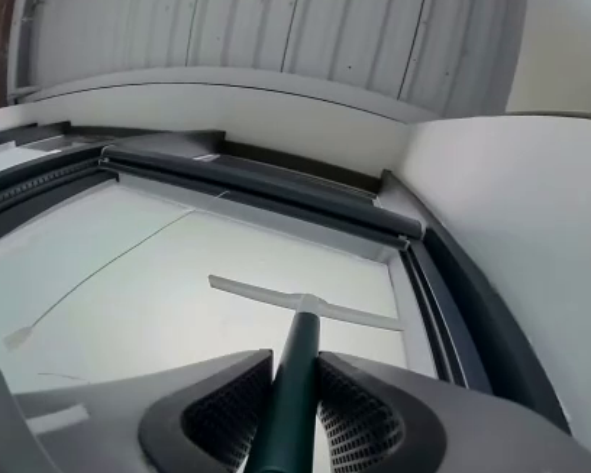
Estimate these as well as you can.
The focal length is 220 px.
Tell me how far into the scene point <183, 352> sits, measured from the camera. Give it in cm. Reply in plain English.
The camera is 20.5 cm from point <183, 352>.

What is the depth value of point <454, 181> (cm)? Reply in plain English.
Roughly 41.5 cm from the viewpoint.

How far from the camera would you say point <277, 151> is (cm)? Reply in plain English.
Somewhere near 108.7 cm.

State how much farther from the camera point <297, 171> is than point <262, 385>. Give it in cm. Reply in plain English.
Roughly 98.7 cm.

